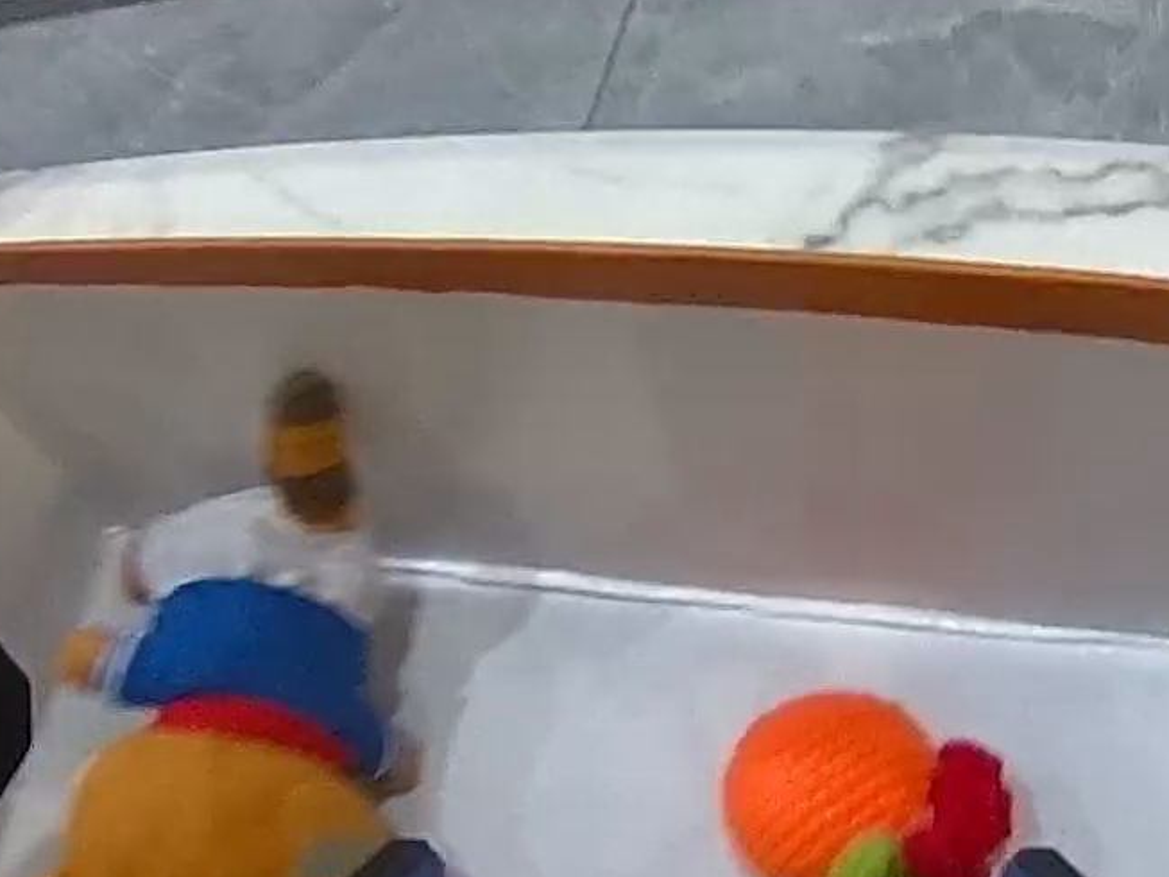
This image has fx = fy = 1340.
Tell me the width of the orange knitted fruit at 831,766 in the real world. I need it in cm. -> 4.0 cm
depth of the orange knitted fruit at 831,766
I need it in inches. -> 9.5 in
